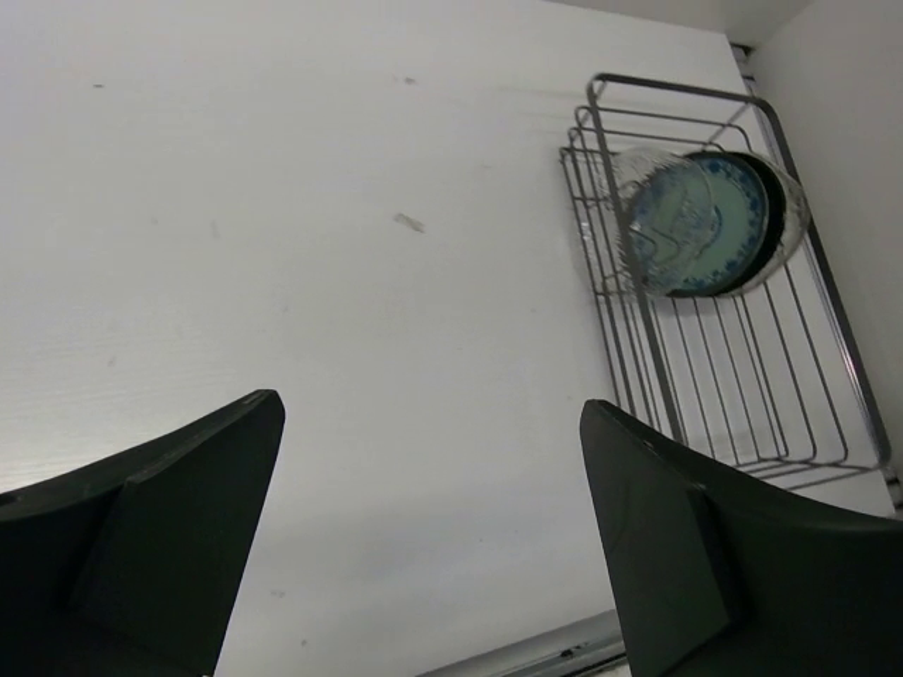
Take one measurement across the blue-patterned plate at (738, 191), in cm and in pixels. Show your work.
Physical size ≈ 13.6 cm
Opposite edges: (715, 294), (731, 155)
Apparent size = √((731 − 715)² + (294 − 155)²) = 140 px
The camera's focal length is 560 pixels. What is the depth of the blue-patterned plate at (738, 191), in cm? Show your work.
Distance = focal length × physical size ÷ apparent size = 560 × 13.6 ÷ 140 = 54.4 cm
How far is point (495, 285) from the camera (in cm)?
54.5
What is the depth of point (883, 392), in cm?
71.4
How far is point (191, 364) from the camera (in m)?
0.427
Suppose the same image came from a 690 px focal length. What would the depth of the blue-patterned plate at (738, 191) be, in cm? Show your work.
Distance = focal length × physical size ÷ apparent size = 690 × 13.6 ÷ 140 = 67.0 cm
